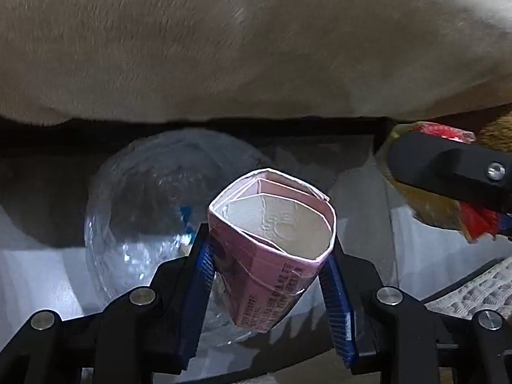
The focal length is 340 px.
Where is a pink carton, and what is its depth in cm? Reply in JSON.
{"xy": [271, 223], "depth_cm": 9.5}
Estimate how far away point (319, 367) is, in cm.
36.7
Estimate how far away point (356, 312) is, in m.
0.074
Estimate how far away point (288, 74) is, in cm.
17.2
